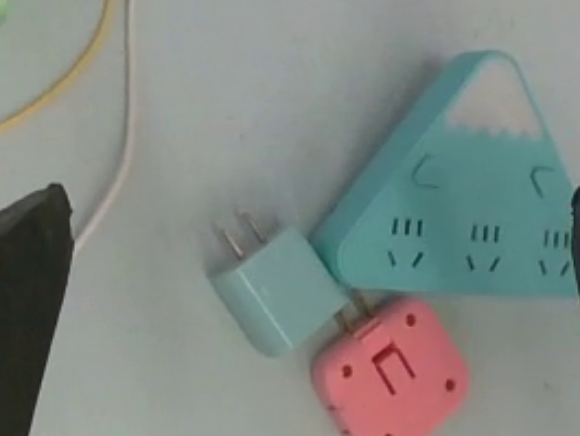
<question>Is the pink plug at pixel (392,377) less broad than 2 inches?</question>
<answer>Nope</answer>
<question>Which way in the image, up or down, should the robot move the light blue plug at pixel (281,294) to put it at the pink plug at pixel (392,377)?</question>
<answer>Down</answer>
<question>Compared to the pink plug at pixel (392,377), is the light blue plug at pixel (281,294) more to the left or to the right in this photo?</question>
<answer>Left</answer>
